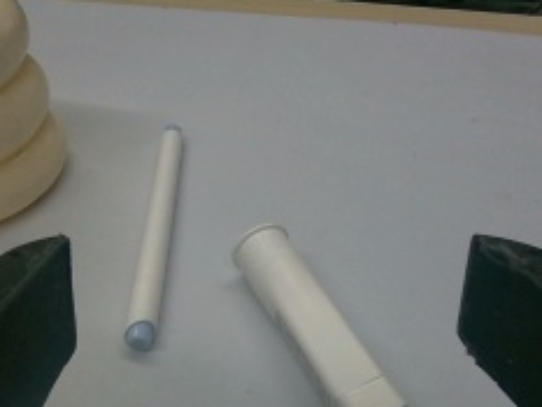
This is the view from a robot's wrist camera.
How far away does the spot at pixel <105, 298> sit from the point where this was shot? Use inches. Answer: The spot at pixel <105, 298> sits about 8.3 inches away.
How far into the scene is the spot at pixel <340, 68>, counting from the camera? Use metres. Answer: About 0.354 metres.
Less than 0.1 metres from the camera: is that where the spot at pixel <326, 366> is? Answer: no
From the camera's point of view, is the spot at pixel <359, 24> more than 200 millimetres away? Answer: yes
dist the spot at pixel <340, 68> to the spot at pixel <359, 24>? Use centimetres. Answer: ~7.1 centimetres
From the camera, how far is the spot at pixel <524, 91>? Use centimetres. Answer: Around 32.3 centimetres.
